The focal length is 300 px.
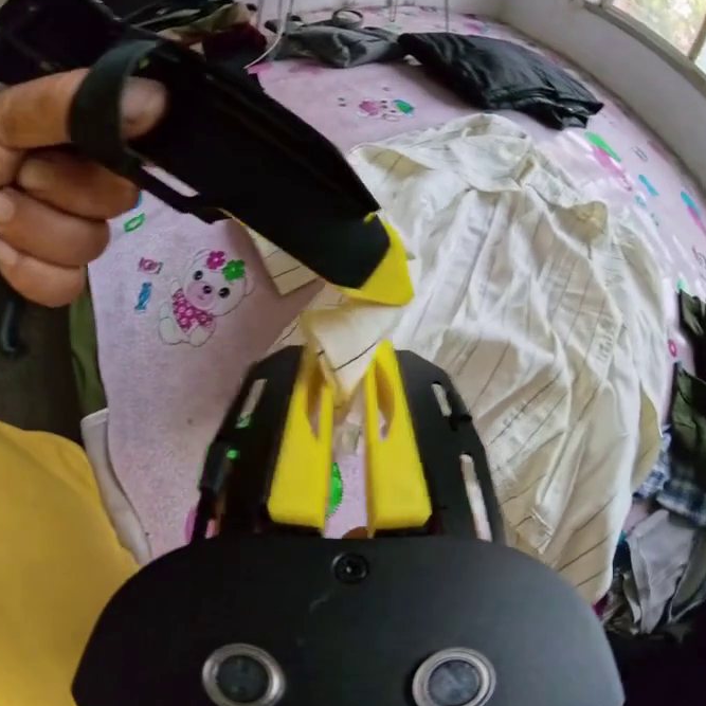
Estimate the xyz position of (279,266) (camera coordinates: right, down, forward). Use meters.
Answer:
(-0.081, -0.096, 0.315)

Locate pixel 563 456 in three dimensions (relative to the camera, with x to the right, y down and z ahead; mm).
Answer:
(215, 108, 250)

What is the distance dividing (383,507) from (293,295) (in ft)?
0.910

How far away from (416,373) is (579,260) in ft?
1.239

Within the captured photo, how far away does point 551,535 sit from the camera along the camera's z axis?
0.223 meters

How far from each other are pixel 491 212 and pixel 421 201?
0.111 m

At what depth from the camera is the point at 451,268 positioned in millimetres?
332

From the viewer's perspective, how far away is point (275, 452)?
0.073 metres

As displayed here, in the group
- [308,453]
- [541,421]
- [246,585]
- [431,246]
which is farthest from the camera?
[431,246]

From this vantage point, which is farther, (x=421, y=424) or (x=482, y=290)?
(x=482, y=290)

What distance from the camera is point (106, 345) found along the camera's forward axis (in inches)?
11.10

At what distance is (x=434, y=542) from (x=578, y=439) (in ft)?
1.008

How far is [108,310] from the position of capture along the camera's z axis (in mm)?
294

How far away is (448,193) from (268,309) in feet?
0.964

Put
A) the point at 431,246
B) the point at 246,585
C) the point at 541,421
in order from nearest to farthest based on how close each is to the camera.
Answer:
the point at 246,585 < the point at 541,421 < the point at 431,246

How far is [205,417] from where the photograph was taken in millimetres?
269

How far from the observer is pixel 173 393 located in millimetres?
272

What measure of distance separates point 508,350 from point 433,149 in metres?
0.300

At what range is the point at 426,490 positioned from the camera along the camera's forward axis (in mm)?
66

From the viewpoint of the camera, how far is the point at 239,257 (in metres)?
0.326

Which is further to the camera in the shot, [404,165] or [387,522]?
[404,165]

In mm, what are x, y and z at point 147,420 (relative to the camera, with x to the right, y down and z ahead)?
(-213, 73, 262)

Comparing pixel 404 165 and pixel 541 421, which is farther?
pixel 404 165
